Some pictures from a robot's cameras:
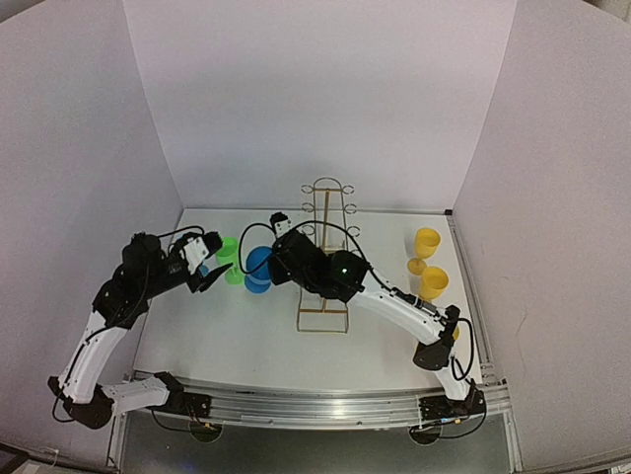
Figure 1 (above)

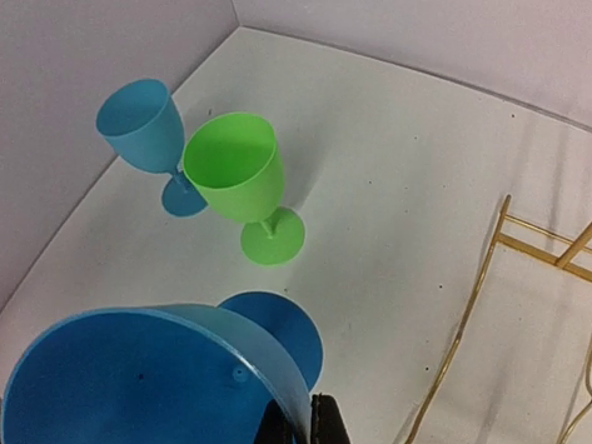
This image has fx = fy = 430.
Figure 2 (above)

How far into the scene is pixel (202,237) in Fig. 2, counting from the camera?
About 516 mm

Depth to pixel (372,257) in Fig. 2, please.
About 465 mm

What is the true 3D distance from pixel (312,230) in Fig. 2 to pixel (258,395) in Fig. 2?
About 335 mm

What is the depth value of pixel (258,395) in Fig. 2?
About 165 mm

